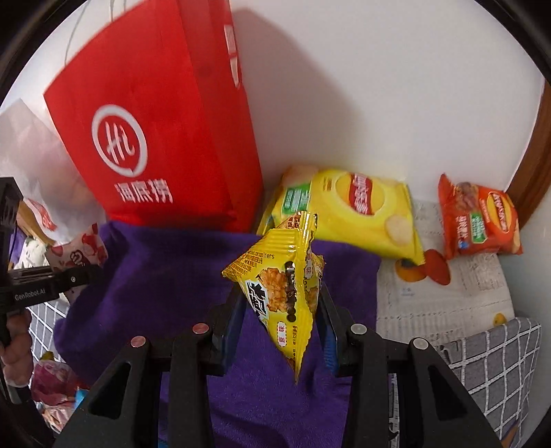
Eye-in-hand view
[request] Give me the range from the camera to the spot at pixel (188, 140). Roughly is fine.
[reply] 14 cm
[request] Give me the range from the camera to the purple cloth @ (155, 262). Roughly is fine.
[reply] 23 cm
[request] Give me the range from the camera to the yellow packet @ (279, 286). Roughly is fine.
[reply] 8 cm
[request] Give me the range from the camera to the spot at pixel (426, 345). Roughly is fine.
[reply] 6 cm
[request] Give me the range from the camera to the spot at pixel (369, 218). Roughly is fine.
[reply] 21 cm
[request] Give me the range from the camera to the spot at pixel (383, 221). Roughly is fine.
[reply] 21 cm
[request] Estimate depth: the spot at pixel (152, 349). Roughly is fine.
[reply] 6 cm
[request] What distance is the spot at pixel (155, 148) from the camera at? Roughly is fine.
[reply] 15 cm
